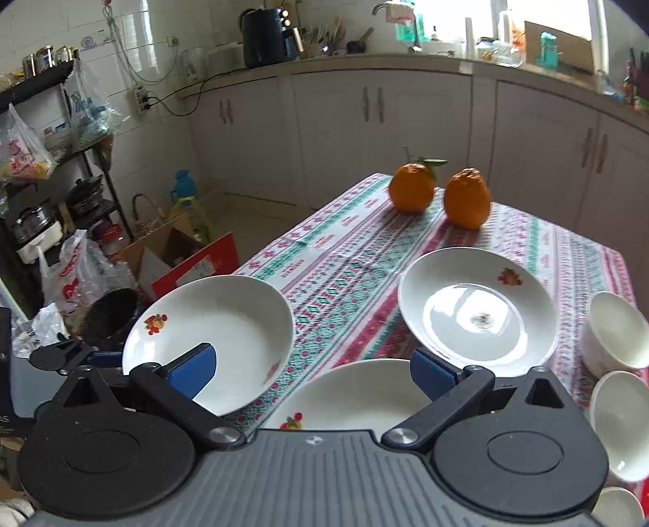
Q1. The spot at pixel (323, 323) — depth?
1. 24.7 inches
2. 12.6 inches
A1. 2. 12.6 inches

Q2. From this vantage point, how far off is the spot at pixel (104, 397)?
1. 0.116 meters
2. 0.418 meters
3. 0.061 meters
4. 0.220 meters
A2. 3. 0.061 meters

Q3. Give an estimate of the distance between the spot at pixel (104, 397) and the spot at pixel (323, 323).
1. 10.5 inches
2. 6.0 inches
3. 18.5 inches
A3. 1. 10.5 inches

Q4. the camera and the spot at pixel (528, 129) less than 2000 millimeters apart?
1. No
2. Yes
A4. 2. Yes

